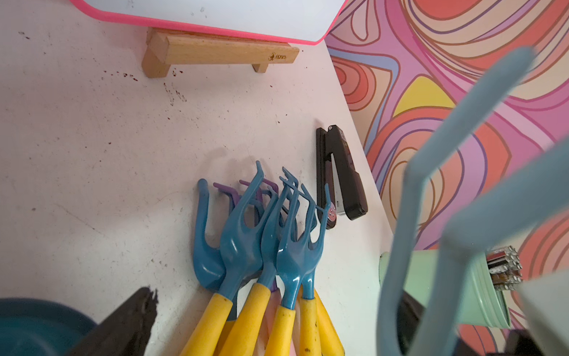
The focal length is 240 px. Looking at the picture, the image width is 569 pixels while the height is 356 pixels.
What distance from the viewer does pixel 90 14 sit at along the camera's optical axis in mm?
135

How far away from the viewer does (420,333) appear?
3.13 inches

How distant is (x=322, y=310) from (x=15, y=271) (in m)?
0.263

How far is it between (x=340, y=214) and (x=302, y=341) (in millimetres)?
162

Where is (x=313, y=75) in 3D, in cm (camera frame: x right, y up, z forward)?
(5.4, 18.5, 46.3)

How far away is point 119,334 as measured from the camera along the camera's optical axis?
0.073 m

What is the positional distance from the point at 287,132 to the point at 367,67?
34.5 centimetres

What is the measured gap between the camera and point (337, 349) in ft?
0.953

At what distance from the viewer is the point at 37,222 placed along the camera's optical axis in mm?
138

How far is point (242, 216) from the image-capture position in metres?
0.210

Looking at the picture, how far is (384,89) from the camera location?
0.567m

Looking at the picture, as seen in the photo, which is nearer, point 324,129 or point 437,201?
point 324,129

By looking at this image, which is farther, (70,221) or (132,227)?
(132,227)

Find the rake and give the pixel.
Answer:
[458, 246]

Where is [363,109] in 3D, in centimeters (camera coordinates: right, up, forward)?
(19.2, 15.9, 60.3)

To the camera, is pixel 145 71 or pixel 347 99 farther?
pixel 347 99

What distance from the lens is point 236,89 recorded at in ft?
0.961

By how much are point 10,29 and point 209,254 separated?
7.97 inches
